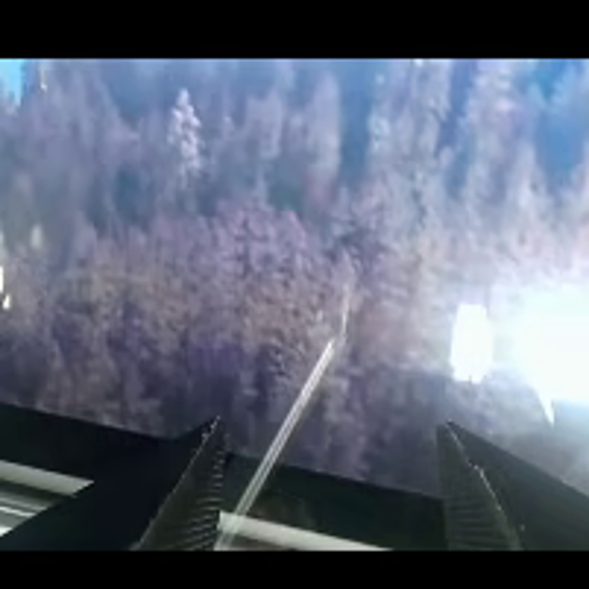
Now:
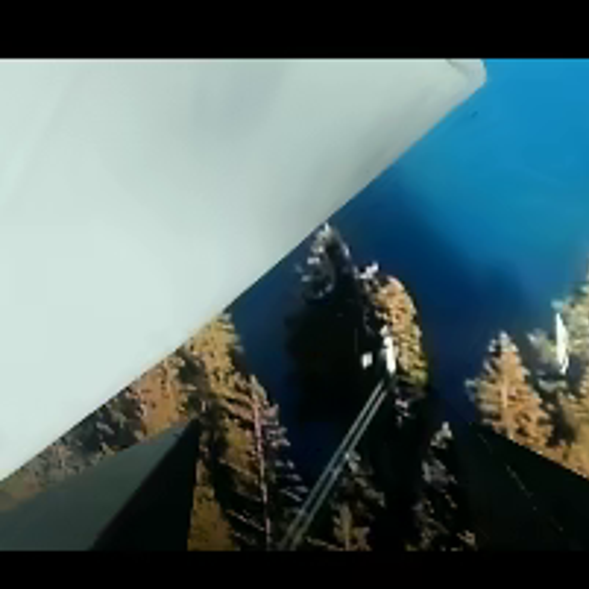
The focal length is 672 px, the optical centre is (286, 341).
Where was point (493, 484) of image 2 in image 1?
on the gripper
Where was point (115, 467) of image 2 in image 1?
on the gripper
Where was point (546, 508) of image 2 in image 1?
on the gripper
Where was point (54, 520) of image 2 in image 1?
on the gripper
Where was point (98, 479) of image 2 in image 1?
on the gripper
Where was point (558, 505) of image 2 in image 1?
on the gripper
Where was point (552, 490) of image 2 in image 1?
on the gripper
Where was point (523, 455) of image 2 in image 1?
on the gripper
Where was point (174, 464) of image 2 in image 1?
on the gripper
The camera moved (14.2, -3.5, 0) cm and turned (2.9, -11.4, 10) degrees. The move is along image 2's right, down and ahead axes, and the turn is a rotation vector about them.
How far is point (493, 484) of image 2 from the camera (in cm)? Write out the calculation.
Same point in image 1: it moves with the camera, so can't triangulate
Depth ≈ 15.8 cm
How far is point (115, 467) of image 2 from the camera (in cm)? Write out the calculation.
Same point in image 1: it moves with the camera, so can't triangulate
Depth ≈ 13.7 cm
